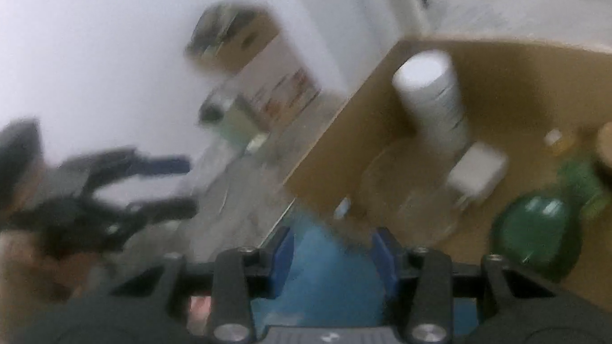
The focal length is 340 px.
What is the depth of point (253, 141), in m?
1.451
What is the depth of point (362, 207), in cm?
35.6
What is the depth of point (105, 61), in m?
1.220
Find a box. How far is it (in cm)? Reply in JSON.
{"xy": [521, 89], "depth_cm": 29.8}
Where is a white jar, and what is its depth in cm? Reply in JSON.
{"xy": [426, 83], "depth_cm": 29.3}
